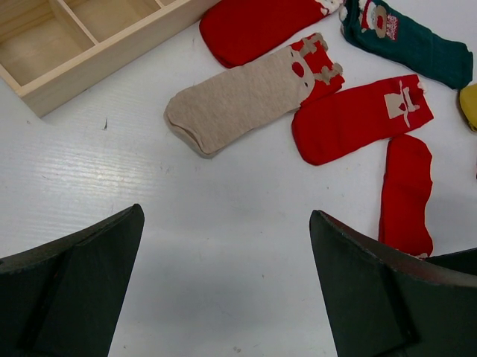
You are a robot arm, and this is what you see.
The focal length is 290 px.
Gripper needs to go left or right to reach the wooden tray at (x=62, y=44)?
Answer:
Left.
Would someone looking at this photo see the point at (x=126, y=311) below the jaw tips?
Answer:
Yes.
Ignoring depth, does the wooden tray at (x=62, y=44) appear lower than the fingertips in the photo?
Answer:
No.
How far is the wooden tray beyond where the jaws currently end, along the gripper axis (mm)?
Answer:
213 mm.
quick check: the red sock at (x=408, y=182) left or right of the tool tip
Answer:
Right.
